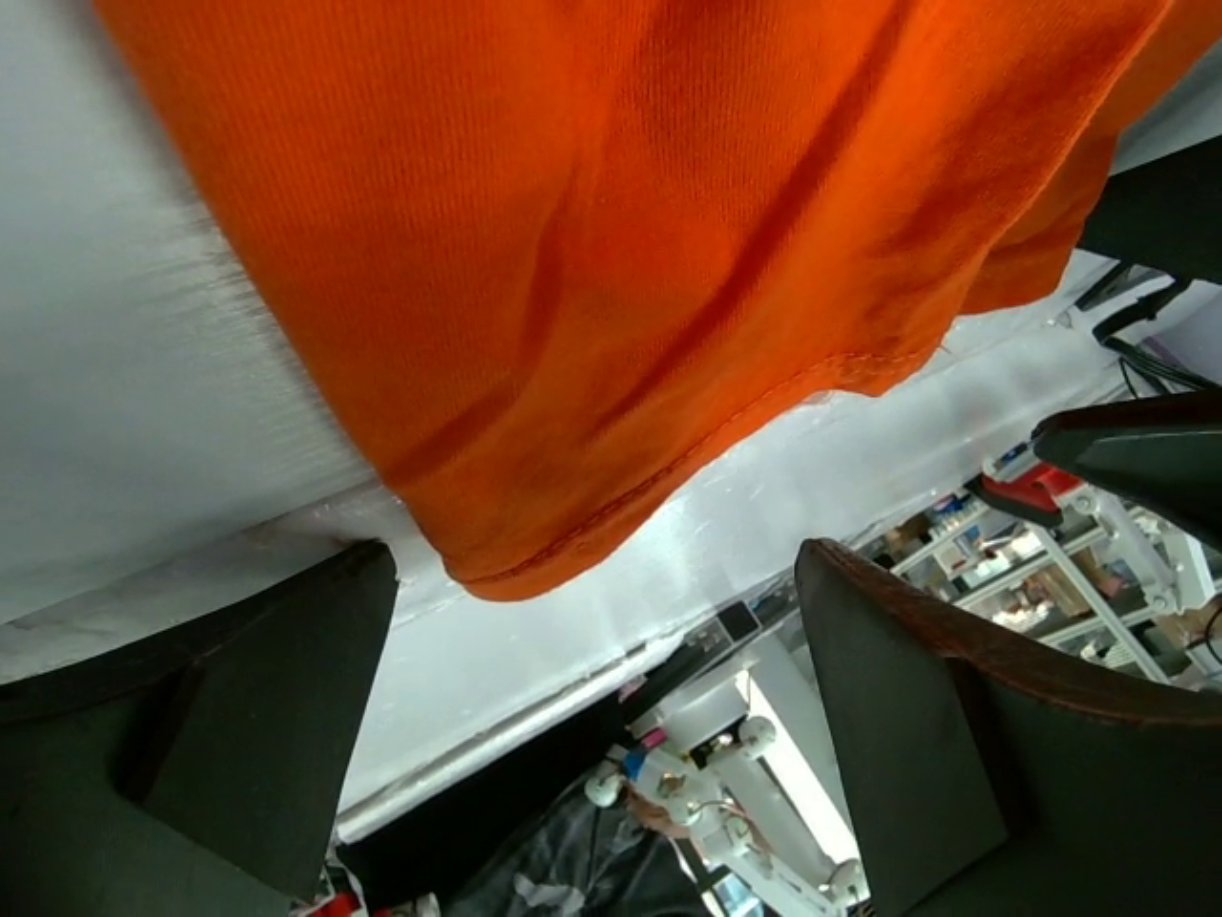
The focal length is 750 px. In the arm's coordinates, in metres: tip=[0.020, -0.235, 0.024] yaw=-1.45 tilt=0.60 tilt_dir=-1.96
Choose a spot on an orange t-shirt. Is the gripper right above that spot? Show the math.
Orange t-shirt: pixel (558, 239)
Where the gripper would land: (587, 550)
Error right in the image ≈ 0.006 m (measured parallel to the ground, though from here the point appears left of the landing spot)
Error up in the image ≈ 0.080 m
Image right, in the arm's axes = (cos(yaw), sin(yaw)) = (cos(-1.45), sin(-1.45)) = (0.121, -0.993)
Image up, in the arm's axes = (-sin(yaw), cos(yaw)) = (0.993, 0.121)
Move = error right × image right + error up × image up = 0.006 × (0.121, -0.993) + 0.080 × (0.993, 0.121) = (0.080, 0.004) m
New position = tip + move = (0.020, -0.235) + (0.080, 0.004) = (0.100, -0.231) m
Length of the move = √(0.080² + 0.004²) = 0.080 m
Lined up (within 0.02 m)? 0.080 ≥ 0.02, so no
